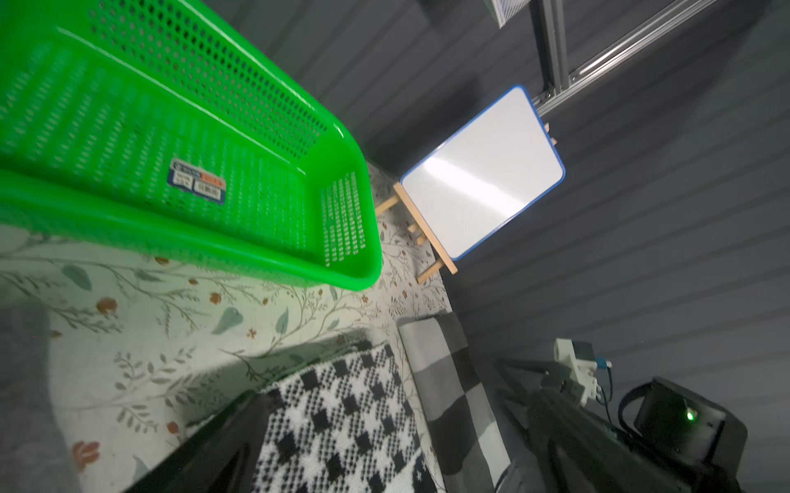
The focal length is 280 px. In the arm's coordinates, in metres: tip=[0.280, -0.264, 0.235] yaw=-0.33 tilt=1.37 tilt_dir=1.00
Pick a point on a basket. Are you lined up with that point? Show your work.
Basket: at (171, 151)
Spot straight below the gripper: (155, 474)
Gap right in the image ~ -0.126 m, after correcting for the viewing angle (in raw pixels, the point is right of the landing spot)
Gap up in the image ~ 0.242 m
Image right, in the arm's axes = (cos(yaw), sin(yaw)) = (cos(-0.33), sin(-0.33)) = (0.946, -0.324)
Image up, in the arm's axes = (-sin(yaw), cos(yaw)) = (0.324, 0.946)
Move = gap right * image right + gap up * image up = -0.126 * (0.946, -0.324) + 0.242 * (0.324, 0.946) = (-0.041, 0.270) m
Target = tip + move = (0.280, -0.264) + (-0.041, 0.270) = (0.239, 0.006) m
Distance to move = sqrt((-0.041)**2 + 0.270**2) = 0.273 m
Lined up (within 0.02 m)? 0.273 >= 0.02, so no
